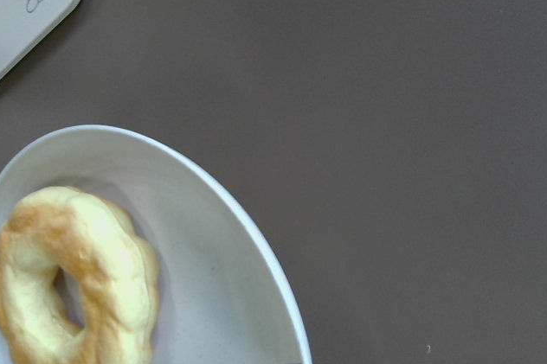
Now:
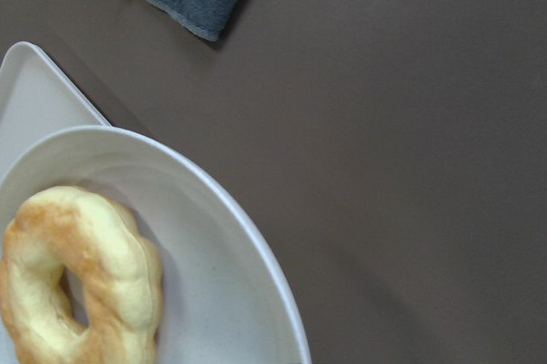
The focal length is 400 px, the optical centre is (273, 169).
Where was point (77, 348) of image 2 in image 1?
moved
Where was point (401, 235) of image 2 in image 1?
[271, 101]
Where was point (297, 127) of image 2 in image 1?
out of view
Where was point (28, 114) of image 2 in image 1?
out of view
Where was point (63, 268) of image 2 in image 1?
moved
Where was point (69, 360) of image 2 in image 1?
moved
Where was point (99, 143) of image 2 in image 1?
moved
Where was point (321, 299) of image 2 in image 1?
[194, 139]
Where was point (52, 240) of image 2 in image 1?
moved
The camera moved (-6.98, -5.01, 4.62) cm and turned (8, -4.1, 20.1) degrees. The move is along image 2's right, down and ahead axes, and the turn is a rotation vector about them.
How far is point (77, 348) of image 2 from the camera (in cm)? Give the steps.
Match in image 1: it moved, so can't triangulate
Depth by eye: about 17.9 cm
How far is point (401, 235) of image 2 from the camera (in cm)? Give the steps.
Match in image 1: (271, 101)
Lens distortion: small
Without the rotation = (271, 101) rotated by (-8, 4.1, -20.1) degrees = (286, 156)
Shift in x = 286 - 401 = -115 px
Pixels from centre = 286 - 273 = 13 px
Depth = (focal length * move right - pixels from centre * move ahead) / shift = (400 * (-6.98) - 13 * 4.62) / (-115) = (-2792 - 60.06) / (-115) = -2852.06 / (-115) = 24.8 cm
